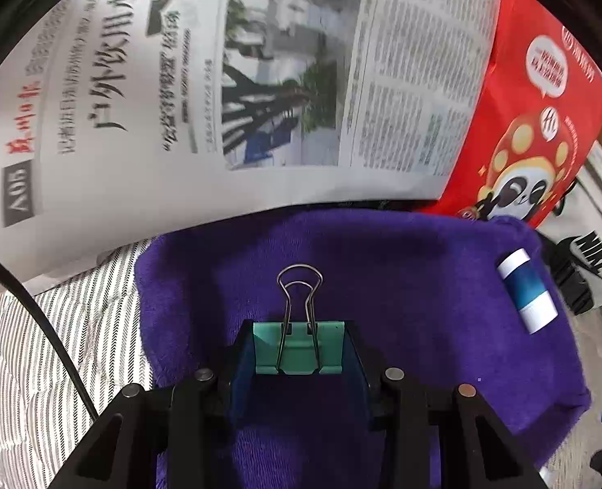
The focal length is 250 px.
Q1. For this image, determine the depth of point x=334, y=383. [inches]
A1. 5 in.

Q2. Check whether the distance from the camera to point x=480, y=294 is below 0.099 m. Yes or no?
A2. No.

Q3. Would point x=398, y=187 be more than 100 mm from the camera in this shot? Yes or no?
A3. Yes.

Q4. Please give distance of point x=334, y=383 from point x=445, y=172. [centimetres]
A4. 16 cm.

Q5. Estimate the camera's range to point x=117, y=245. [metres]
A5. 0.07 m.

